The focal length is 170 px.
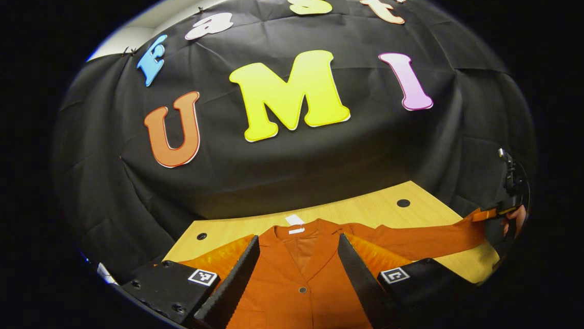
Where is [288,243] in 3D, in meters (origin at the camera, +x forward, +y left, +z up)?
(0.473, 0.015, -0.287)

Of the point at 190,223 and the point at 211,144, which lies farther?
the point at 190,223

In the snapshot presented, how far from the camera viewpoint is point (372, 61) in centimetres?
42.8

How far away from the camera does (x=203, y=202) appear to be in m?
0.652

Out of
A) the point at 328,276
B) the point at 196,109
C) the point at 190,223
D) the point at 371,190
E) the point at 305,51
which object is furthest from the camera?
the point at 190,223

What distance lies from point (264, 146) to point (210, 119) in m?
0.233

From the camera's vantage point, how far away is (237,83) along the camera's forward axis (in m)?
0.473

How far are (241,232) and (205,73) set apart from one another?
726 mm

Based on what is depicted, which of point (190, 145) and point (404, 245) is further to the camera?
point (190, 145)

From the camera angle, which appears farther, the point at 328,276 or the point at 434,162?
the point at 434,162

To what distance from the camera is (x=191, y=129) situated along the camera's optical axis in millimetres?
528

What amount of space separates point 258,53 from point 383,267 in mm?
655

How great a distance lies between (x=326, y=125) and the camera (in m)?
0.510

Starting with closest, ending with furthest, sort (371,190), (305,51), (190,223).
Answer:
1. (305,51)
2. (371,190)
3. (190,223)

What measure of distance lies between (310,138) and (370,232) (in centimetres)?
39.6

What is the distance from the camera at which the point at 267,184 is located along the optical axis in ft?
1.952

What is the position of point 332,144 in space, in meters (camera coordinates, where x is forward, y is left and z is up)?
(0.525, -0.132, 0.074)

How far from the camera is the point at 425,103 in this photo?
0.458 metres

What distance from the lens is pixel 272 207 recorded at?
0.669m

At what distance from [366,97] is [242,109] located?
41.7cm

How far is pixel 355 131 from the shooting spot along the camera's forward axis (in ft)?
1.666

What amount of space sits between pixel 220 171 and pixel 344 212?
1.644 feet

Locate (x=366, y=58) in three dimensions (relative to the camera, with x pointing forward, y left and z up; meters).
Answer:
(0.425, -0.258, 0.434)
